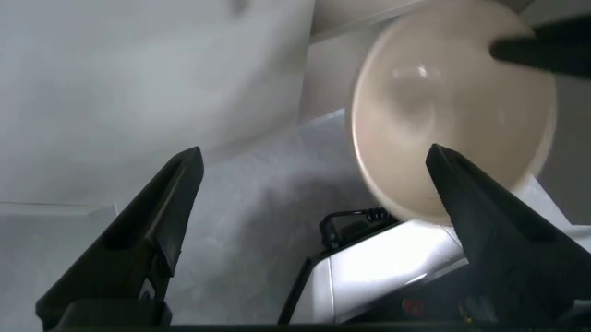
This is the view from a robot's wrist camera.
The camera is separated from point <303, 175> by 0.718 m.
Seen from the camera, point <354, 176> lies at a depth of 0.728 m.
Point <587, 124> lies at a distance from point <570, 154> of about 0.072 m.
The distance from the camera to point <111, 136> is 0.293 m.
Of point <587, 124> and point <94, 129>, the one with the larger depth is point <587, 124>.
Relative to the camera, point <570, 154> sits at a depth of 0.525 m.
